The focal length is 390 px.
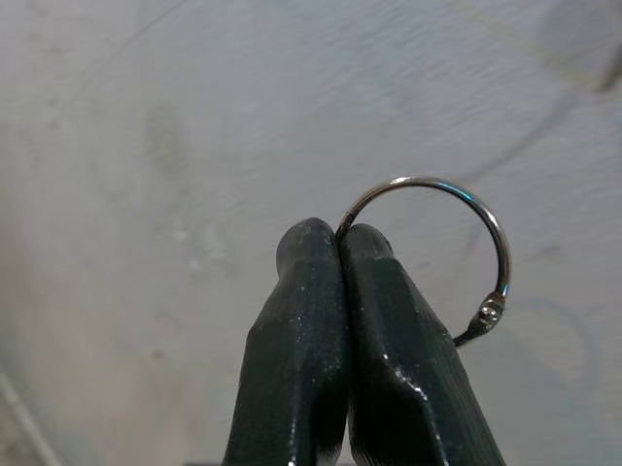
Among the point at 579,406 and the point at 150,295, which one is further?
the point at 150,295

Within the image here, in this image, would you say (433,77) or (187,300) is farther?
(187,300)

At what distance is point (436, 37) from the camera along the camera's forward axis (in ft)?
0.518

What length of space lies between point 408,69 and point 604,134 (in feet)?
0.252

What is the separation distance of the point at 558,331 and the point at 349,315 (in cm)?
12.3

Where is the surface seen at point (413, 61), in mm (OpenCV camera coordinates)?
(44, -72, 165)

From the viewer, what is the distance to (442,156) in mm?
166

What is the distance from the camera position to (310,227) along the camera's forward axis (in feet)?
0.305

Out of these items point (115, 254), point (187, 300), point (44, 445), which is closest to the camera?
point (187, 300)

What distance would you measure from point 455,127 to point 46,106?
0.439 meters

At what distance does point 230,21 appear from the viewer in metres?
0.219

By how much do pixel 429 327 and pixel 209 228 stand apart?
9.22 inches

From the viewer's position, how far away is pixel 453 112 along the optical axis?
0.160 meters

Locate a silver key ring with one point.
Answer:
(425, 181)

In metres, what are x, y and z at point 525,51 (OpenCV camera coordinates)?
(0.078, -0.065, 0.141)

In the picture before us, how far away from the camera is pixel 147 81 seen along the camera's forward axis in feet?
0.938

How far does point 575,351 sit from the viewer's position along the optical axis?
15.0 cm

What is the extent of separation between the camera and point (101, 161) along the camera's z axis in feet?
1.190
